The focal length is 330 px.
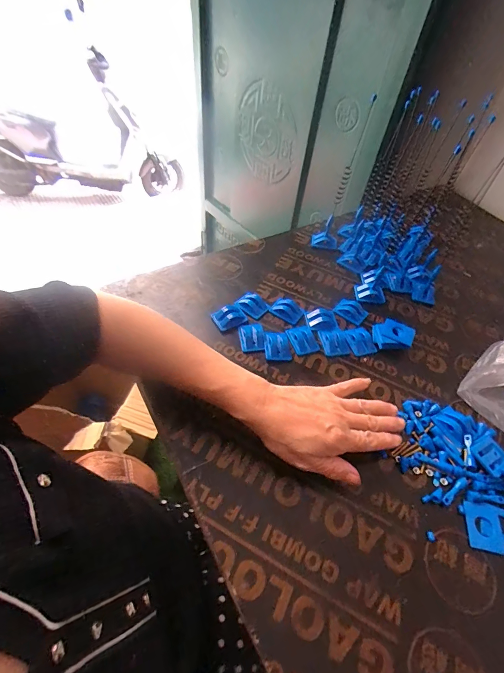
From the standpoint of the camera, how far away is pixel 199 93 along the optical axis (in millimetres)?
1145

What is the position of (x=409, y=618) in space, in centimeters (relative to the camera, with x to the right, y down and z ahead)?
(13.3, 23.8, 28.1)

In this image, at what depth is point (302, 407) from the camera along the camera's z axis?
33.2cm

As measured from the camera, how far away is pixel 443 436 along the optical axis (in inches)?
14.95

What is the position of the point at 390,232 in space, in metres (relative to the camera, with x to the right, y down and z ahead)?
(0.245, -0.183, 0.585)

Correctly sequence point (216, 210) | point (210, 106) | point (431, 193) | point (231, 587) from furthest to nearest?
point (216, 210) > point (210, 106) > point (431, 193) > point (231, 587)

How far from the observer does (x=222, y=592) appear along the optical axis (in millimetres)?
424

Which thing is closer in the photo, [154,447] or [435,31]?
[435,31]

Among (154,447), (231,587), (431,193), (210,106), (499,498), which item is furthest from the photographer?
(210,106)

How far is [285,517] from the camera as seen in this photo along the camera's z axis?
322 mm

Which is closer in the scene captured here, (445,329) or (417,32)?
(445,329)

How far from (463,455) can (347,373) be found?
153 millimetres

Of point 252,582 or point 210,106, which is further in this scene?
point 210,106

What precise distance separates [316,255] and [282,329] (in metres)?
0.189

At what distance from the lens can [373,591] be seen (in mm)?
291

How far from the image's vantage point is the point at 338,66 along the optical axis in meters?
0.736

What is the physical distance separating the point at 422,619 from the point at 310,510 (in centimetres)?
11.9

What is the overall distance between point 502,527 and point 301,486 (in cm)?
20.1

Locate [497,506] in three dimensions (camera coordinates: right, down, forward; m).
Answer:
(0.251, 0.174, 0.340)

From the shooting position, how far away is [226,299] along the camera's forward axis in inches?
19.46

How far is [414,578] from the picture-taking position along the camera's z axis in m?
0.298

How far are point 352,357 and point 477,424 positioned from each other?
6.36 inches

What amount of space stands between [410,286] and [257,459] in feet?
1.226
